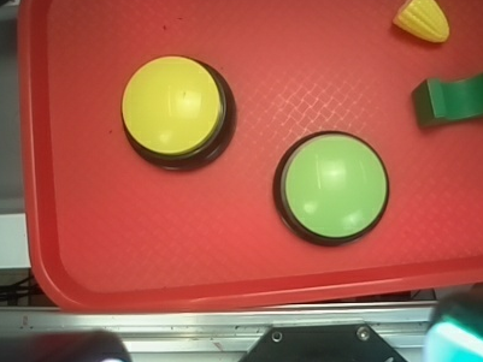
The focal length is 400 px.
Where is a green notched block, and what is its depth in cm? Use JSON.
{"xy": [442, 102], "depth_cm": 29.3}
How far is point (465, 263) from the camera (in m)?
0.307
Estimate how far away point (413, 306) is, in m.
0.309
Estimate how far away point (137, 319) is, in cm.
30.1
